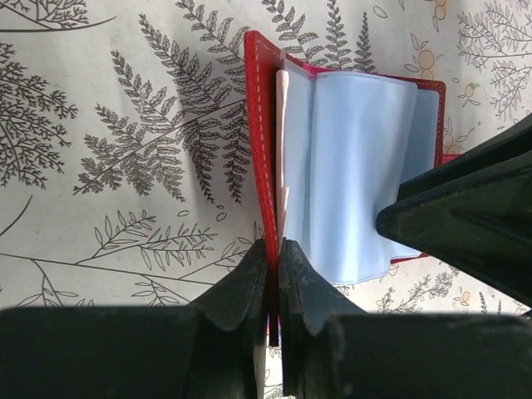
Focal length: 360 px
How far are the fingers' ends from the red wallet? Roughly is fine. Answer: ~0.08 m
